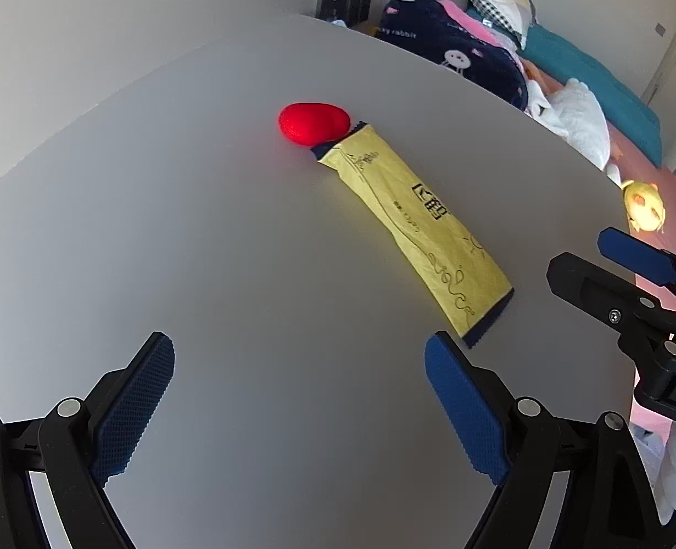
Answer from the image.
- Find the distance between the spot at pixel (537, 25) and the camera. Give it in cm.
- The spot at pixel (537, 25) sits about 125 centimetres away.
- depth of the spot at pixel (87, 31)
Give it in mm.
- Around 152 millimetres.
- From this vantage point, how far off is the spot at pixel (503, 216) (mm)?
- 222 millimetres from the camera.
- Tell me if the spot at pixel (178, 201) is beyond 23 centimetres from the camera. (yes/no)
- No.
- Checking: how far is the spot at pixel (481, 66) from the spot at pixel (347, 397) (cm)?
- About 54 centimetres, straight-line.
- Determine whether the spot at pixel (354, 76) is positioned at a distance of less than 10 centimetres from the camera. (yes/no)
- No.
